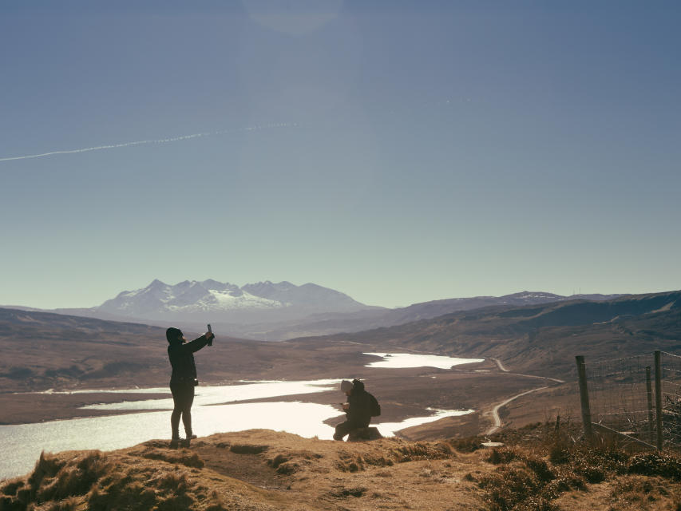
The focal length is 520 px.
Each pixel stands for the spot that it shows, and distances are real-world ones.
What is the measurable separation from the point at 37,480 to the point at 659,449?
13.0 m

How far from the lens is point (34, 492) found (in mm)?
8906

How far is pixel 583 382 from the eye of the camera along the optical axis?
13360 mm

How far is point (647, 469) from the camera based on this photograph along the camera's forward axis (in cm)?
1019

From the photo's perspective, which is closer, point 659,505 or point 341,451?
point 659,505

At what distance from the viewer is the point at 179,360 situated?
42.0 ft

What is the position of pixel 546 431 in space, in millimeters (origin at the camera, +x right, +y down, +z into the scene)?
(6944, 5967, 17558)

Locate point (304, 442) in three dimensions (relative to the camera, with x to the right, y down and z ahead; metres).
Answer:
(-0.94, 4.90, 13.44)

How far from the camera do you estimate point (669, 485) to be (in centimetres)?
955

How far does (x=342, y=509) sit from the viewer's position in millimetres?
8800

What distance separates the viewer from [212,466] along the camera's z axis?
11.2 metres

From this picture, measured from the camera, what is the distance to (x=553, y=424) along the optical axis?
20364mm

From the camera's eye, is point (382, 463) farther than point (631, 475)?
Yes

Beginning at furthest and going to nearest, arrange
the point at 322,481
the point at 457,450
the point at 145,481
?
the point at 457,450
the point at 322,481
the point at 145,481

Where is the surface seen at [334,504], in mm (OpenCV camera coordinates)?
(-115, 4368, 9040)

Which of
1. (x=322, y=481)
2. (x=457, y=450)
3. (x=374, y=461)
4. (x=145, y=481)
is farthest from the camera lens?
(x=457, y=450)

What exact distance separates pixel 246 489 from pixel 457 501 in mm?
3783

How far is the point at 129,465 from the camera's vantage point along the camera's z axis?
364 inches

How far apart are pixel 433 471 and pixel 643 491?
12.7 feet

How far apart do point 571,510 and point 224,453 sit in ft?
25.4

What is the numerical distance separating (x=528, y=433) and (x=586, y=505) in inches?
426

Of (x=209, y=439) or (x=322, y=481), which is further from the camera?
(x=209, y=439)

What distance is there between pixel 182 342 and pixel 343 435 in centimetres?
660
